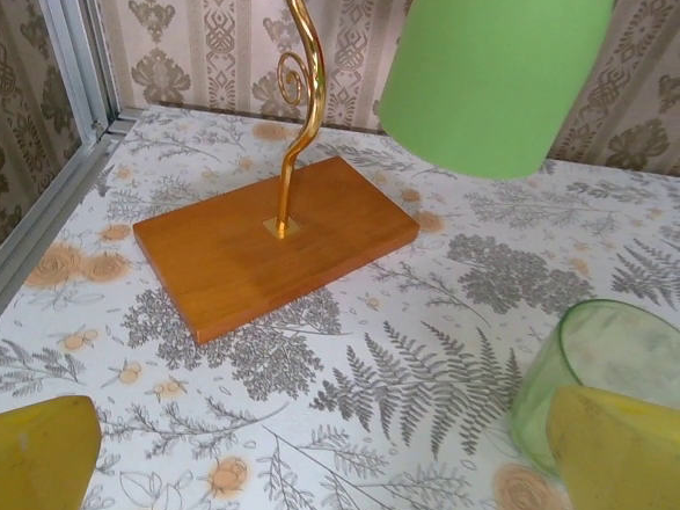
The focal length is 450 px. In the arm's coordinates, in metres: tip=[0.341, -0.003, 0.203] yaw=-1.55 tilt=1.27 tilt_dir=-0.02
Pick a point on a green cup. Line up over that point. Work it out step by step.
Green cup: pixel (539, 395)
Going straight down, the gripper lands: below the image
Offset right in the image ≈ 0.139 m
Offset up in the image ≈ 0.080 m
Image right, in the arm's axes = (cos(yaw), sin(yaw)) = (cos(-1.55), sin(-1.55)) = (0.021, -1.000)
Image up, in the arm's axes = (-sin(yaw), cos(yaw)) = (1.000, 0.021)
Move = offset right · image right + offset up · image up = 0.139 · (0.021, -1.000) + 0.080 · (1.000, 0.021) = (0.083, -0.137) m
New position = tip + move = (0.341, -0.003) + (0.083, -0.137) = (0.424, -0.140) m
Length of the move = √(0.083² + (-0.137)²) = 0.160 m
Lined up before moving (within 0.02 m)? 0.160 ≥ 0.02, so no
